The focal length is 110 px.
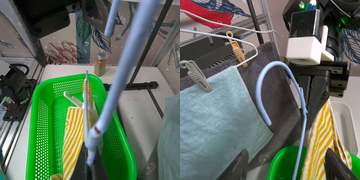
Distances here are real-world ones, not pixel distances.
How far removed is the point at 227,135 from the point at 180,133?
0.09m

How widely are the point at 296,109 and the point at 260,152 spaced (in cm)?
19.7

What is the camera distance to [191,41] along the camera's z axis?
1.502ft

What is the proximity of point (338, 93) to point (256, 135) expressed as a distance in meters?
0.24

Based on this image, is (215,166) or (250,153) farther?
(250,153)

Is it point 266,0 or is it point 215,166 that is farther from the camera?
point 266,0

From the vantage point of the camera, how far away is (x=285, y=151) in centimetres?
35.7

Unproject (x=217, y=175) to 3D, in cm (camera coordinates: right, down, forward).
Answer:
(-14.3, 22.4, 33.9)

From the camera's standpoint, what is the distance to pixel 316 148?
0.21 metres

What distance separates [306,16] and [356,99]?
1.933 feet

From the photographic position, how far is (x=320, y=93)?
156 millimetres

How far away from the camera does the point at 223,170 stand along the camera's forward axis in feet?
1.11

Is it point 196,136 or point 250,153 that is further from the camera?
point 250,153

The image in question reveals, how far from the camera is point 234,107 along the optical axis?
0.27 m

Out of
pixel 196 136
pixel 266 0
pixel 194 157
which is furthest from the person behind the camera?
pixel 266 0

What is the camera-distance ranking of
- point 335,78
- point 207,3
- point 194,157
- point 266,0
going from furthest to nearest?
point 266,0
point 207,3
point 194,157
point 335,78

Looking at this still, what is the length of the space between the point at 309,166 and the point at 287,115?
20.8 centimetres

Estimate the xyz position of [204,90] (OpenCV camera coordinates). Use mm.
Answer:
(-123, 2, 234)

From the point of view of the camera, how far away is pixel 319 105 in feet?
0.61

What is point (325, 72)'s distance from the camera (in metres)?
0.16

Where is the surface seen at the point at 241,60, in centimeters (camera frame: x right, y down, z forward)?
(-6.2, -6.4, 26.9)

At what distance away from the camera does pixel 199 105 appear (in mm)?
239

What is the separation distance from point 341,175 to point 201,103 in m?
0.25
